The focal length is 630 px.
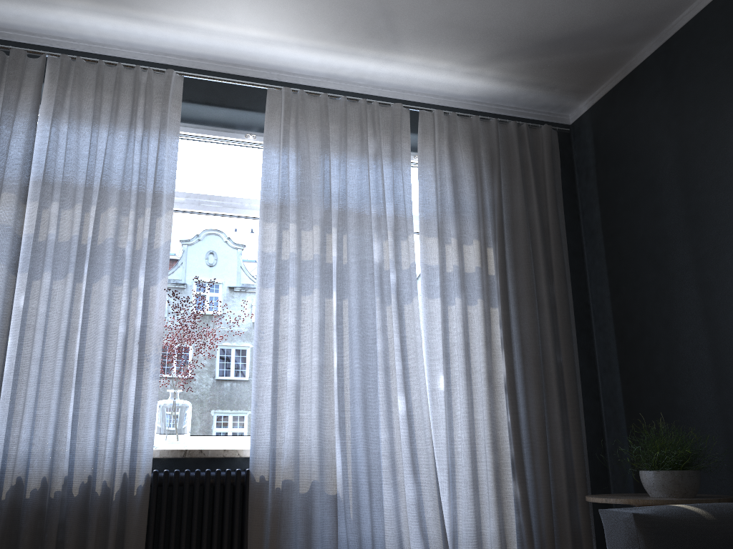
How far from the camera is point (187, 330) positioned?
3.23 metres

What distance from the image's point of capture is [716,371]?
2.96 metres

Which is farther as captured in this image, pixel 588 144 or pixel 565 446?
pixel 588 144

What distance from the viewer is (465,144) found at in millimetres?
3788

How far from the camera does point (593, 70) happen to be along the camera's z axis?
3.77 metres

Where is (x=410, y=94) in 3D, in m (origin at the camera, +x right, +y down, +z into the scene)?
(0.27, -1.19, 3.96)

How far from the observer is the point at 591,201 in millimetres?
3990

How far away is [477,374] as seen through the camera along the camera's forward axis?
3.36 meters

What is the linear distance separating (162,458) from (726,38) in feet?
11.0

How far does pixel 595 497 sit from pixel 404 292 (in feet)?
4.37

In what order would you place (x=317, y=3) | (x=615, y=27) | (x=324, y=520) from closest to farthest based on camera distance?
(x=324, y=520) < (x=317, y=3) < (x=615, y=27)

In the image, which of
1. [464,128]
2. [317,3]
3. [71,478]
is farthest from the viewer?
[464,128]

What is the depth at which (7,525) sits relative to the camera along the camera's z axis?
104 inches

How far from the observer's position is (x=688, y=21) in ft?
10.8

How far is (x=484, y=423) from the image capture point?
3.34 meters

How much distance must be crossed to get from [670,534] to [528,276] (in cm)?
171

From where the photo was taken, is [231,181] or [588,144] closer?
[231,181]

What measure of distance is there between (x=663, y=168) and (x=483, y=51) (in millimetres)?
1175

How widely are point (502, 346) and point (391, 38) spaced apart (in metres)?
1.79

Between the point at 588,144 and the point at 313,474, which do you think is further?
the point at 588,144

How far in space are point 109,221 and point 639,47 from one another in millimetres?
3012

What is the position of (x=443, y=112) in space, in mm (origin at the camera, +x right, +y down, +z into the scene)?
(455, -1018, 3752)

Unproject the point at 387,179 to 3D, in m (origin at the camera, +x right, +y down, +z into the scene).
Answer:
(0.12, -0.59, 3.60)
